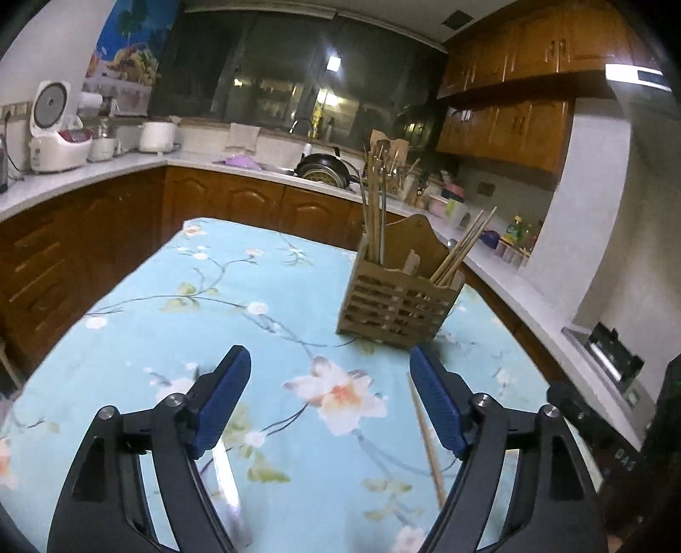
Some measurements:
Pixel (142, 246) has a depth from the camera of 114.5 centimeters.
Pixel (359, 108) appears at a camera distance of 165.1 centimeters.
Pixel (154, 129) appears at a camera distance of 116.3 centimeters.
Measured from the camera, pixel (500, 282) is 66.0 centimeters away.
